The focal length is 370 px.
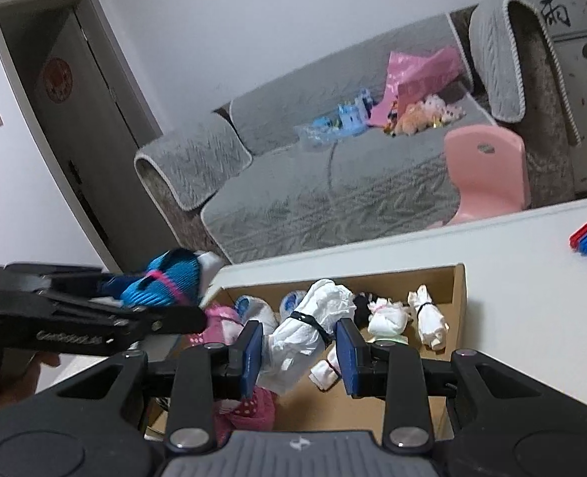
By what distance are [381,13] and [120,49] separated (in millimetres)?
1552

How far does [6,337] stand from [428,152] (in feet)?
3.512

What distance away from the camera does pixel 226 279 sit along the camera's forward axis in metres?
0.641

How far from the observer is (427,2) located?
1298 millimetres

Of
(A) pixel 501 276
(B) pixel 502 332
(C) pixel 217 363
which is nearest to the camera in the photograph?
(C) pixel 217 363

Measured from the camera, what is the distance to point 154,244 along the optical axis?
245.0 cm

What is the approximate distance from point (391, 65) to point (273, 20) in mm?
641

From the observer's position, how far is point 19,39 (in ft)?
5.620

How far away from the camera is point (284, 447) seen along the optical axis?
0.176ft

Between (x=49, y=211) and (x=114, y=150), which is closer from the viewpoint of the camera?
(x=49, y=211)

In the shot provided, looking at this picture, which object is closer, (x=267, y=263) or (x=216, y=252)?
(x=267, y=263)

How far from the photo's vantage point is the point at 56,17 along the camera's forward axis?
1746mm

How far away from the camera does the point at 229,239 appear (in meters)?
1.447

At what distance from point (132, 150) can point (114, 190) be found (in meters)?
0.345

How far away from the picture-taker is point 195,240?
1576 mm

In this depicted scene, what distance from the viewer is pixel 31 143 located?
1365mm

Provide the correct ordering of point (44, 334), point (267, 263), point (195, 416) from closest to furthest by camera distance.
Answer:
point (195, 416), point (44, 334), point (267, 263)

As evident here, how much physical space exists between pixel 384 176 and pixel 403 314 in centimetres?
84.1

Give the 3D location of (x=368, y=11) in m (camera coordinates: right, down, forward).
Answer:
(0.330, -1.012, 1.417)

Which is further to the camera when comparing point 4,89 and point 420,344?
point 4,89

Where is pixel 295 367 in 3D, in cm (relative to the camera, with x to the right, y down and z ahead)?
(0.1, 4.9, 13.5)

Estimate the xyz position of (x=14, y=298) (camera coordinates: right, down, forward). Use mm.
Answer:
(-147, 31, 154)

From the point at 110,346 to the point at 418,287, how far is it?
0.285 metres
